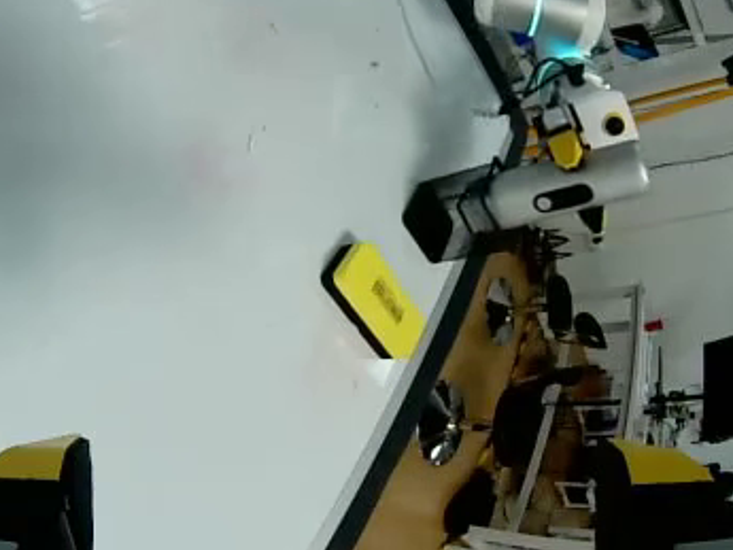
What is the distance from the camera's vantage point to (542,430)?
2.365 m

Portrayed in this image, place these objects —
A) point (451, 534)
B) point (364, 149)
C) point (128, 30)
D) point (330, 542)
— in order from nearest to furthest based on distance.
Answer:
point (128, 30) → point (330, 542) → point (364, 149) → point (451, 534)

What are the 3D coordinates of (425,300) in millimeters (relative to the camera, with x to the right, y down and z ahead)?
(64, 28, 480)

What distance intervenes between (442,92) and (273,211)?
0.366m

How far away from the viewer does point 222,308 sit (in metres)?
0.296

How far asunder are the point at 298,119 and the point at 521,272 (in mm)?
2543

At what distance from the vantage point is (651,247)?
263.1 centimetres

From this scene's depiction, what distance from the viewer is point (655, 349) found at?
7.410 ft

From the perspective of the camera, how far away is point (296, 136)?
1.207 ft

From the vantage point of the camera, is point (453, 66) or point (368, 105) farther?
point (453, 66)

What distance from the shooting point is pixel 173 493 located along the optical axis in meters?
0.246

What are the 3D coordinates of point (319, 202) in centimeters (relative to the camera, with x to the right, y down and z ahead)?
(-4.0, -6.2, 37.9)

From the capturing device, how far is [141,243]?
0.256 m

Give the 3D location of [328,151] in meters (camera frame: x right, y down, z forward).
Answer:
(-0.034, -0.112, 0.396)

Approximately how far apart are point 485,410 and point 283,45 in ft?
6.973

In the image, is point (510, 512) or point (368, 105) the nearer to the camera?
point (368, 105)

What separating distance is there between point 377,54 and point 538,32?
209 mm

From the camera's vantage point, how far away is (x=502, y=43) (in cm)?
179.5

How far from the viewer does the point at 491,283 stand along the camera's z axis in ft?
7.694

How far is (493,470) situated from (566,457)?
1.253 m

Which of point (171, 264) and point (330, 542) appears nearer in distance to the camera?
point (171, 264)

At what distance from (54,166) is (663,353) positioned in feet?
13.442

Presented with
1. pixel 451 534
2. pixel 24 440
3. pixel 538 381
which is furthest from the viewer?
pixel 451 534
